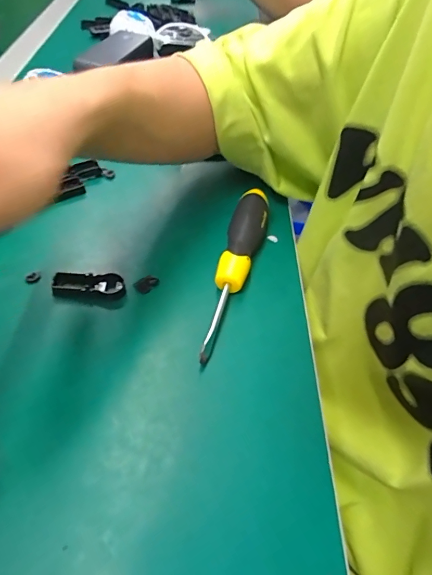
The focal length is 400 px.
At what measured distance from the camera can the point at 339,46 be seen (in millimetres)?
272

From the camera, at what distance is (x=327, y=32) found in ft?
0.90

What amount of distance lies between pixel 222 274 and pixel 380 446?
18.4 centimetres

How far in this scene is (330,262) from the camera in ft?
1.09

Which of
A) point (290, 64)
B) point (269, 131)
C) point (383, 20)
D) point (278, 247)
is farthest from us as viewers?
point (278, 247)

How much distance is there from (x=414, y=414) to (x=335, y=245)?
0.14 metres

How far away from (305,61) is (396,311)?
0.19m

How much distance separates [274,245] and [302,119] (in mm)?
111

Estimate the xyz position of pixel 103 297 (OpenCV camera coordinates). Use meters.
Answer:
(-0.087, 0.007, 0.312)

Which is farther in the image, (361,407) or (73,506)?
(361,407)

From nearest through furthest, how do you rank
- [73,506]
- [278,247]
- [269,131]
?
1. [73,506]
2. [269,131]
3. [278,247]

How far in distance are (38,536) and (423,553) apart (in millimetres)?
271

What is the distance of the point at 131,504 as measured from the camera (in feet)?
0.75

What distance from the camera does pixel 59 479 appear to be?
0.757ft

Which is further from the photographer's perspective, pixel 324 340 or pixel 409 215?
pixel 324 340

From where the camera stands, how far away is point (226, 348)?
298 millimetres

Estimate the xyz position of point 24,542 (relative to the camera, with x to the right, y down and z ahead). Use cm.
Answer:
(-9.8, 13.0, 20.6)

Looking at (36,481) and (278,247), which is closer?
(36,481)

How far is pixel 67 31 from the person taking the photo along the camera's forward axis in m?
0.66

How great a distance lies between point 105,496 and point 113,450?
1.06 inches

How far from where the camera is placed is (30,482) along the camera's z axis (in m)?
0.23

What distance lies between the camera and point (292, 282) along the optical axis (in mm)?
347

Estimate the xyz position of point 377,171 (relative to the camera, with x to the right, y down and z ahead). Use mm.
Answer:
(109, -79, 273)
